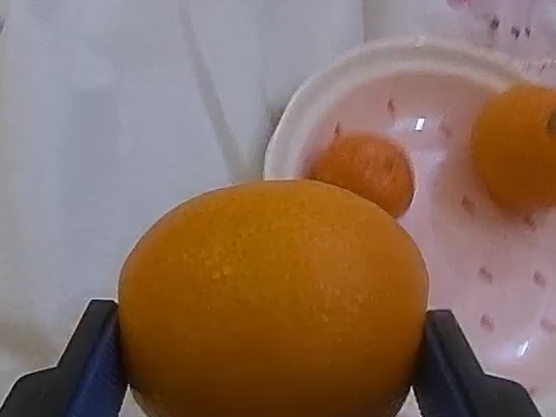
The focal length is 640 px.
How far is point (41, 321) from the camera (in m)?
0.201
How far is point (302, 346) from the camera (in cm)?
9.6
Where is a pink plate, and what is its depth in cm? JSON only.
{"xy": [549, 295], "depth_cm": 28.4}
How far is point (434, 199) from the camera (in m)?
0.299
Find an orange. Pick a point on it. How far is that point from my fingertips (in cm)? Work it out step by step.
Where the fingertips would meet: at (267, 324), depth ≈ 13.1 cm
Orange: at (273, 305), depth ≈ 9.7 cm
Ahead = object depth − fingertip depth = 9.7 − 13.1 = -3.4 cm
Right of the fingertips ≈ 0.1 cm
Down from the fingertips ≈ -1.2 cm
Total distance = √(ahead² + right² + down²) = √((-3.4)² + 0.1² + (-1.2)²) = 3.6 cm
